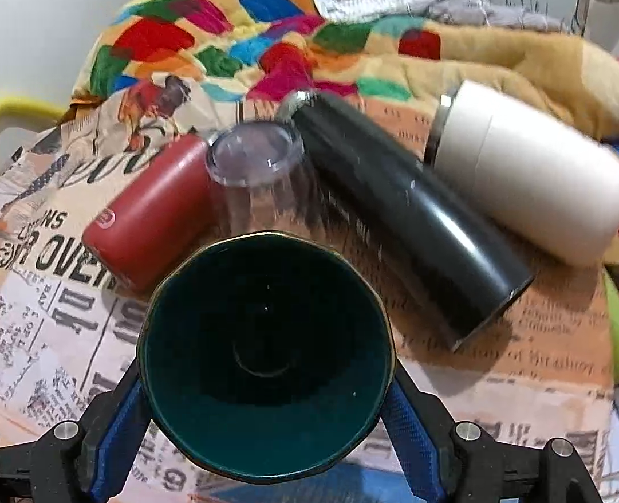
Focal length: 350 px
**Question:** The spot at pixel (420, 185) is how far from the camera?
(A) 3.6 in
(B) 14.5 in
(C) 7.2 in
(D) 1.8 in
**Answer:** C

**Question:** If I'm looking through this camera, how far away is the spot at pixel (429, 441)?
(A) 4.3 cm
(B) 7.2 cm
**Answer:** B

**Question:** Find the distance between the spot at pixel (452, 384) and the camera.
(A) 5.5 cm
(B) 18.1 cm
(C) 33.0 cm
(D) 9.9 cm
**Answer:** B

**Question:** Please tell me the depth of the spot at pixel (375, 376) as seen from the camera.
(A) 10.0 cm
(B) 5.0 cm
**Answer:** A

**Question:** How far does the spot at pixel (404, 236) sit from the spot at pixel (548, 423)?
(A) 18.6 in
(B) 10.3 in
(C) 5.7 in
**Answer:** C

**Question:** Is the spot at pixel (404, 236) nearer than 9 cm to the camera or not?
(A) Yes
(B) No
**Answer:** B

